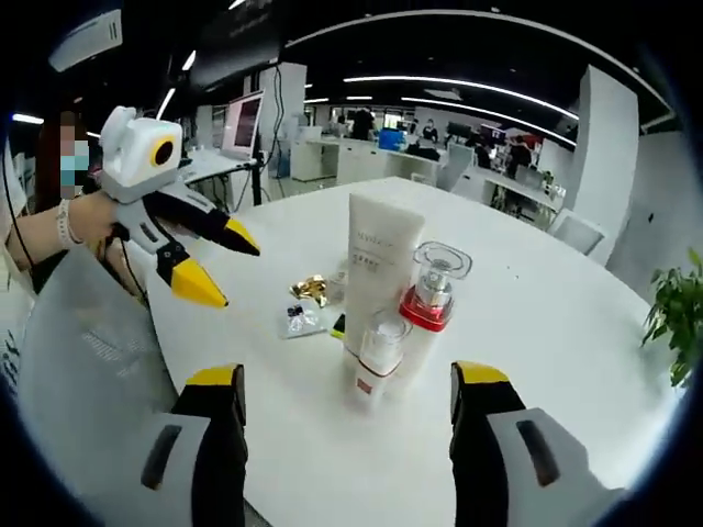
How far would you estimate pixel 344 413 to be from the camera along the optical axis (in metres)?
0.202

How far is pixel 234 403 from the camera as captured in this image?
0.073m

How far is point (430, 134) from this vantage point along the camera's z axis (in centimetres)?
463.7

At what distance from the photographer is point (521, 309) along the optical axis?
0.342m

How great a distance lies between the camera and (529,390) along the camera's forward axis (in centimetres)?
20.4

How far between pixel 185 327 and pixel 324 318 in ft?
0.680

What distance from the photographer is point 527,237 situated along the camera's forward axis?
65.3 cm

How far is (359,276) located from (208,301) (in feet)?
0.393

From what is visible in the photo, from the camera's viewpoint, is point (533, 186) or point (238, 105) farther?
point (533, 186)

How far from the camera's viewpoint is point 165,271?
13.9 centimetres

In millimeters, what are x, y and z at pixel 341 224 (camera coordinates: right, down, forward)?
(-17, -100, 580)

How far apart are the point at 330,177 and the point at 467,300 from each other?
3.848 m

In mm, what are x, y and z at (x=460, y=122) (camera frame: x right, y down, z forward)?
(2687, -3390, 4326)

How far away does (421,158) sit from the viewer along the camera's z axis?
225.2 centimetres

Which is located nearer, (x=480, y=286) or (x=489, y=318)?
(x=489, y=318)

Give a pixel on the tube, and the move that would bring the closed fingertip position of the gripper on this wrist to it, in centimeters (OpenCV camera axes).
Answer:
(381, 264), offset (1.3, -5.6, 4.0)

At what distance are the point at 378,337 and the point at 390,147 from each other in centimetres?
281.1

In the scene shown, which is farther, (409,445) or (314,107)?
(314,107)
